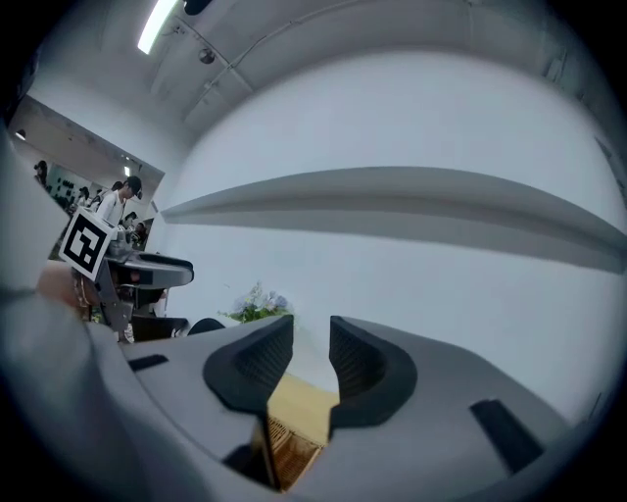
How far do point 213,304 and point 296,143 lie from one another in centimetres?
96.5

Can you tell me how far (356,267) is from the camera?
49.1 cm

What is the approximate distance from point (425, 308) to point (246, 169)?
0.930 meters

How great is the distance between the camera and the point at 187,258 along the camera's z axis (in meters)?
1.060

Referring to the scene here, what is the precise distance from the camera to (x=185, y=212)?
4.507 feet

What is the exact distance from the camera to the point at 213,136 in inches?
50.96

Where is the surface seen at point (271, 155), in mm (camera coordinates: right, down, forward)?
(-185, -407, 584)

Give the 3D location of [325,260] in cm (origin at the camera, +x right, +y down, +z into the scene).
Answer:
(4.5, 4.9, 54.2)

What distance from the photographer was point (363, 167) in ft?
1.251

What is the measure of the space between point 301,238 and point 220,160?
893mm

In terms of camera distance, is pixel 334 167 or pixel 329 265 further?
pixel 329 265

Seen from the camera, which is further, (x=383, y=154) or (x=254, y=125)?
(x=254, y=125)

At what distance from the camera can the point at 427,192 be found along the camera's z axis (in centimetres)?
40.0

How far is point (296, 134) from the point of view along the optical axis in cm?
55.3

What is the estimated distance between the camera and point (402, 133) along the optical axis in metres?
0.350

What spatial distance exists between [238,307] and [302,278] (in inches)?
9.88

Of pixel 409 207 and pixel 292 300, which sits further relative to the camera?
pixel 292 300

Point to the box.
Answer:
[286, 450]
